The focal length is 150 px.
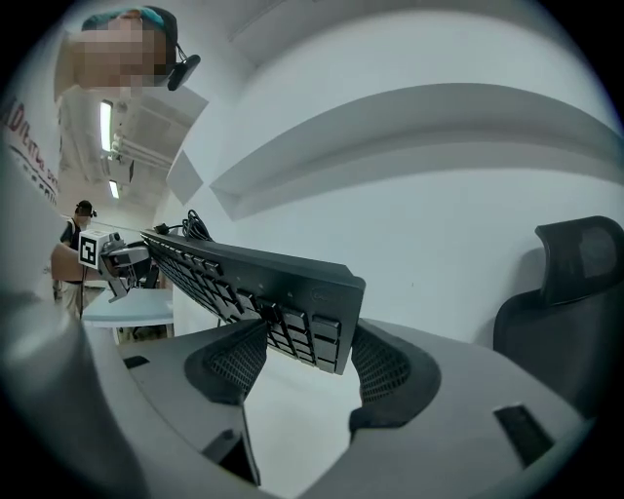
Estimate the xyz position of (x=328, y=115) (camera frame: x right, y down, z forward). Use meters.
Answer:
(0.046, -0.351, 0.313)

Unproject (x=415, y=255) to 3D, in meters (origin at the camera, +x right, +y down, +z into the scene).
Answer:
(0.250, 0.020, 0.307)

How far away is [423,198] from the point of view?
31.0 cm

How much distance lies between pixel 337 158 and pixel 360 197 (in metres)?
0.174

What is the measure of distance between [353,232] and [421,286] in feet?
0.719

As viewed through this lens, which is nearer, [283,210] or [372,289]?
[372,289]

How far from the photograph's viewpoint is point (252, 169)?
53.0cm

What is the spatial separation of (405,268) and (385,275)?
0.050 m

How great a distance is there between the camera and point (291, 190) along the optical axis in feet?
1.753

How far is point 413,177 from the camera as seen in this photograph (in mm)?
326

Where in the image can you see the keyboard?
[253, 279]

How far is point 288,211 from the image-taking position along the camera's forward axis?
1.726ft

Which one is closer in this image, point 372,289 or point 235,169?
point 372,289

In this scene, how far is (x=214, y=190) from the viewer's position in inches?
25.19

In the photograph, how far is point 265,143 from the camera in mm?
407

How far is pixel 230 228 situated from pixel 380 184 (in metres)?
0.709

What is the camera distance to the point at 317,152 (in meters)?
0.460
